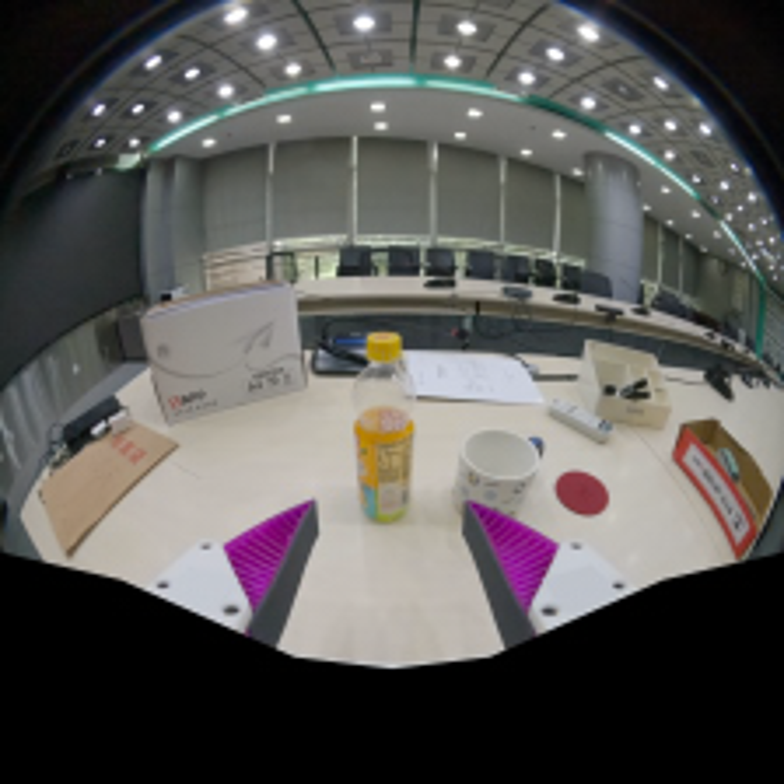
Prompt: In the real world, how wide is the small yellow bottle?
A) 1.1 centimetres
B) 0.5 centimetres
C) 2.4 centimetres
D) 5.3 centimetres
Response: D)

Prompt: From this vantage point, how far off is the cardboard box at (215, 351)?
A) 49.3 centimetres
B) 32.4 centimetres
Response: A)

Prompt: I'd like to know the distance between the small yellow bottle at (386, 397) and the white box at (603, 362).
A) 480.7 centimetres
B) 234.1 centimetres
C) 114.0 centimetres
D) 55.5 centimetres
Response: D)

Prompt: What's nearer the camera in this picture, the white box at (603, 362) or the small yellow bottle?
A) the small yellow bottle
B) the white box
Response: A)

